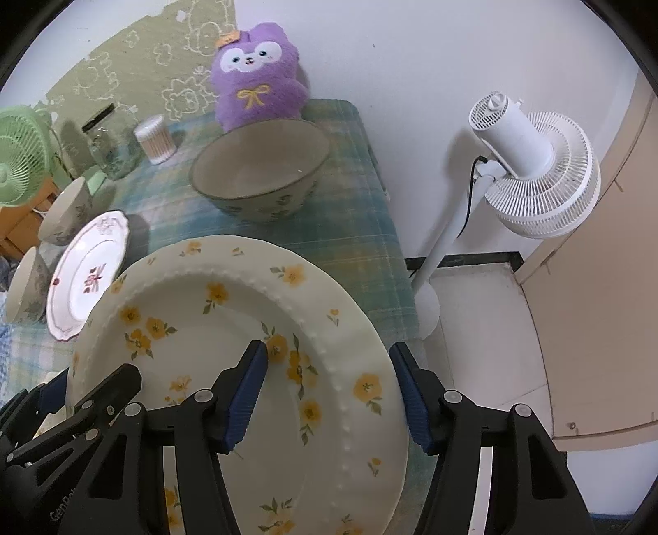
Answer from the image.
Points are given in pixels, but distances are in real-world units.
1. how far is it the point at (311,219) to the point at (522,194)
I get 0.388 m.
2. How far into the scene is the point at (311,219), counting from the camera?
It's about 0.238 m away.
3. Say the depth of the point at (454,379).
It's 0.817 m away.
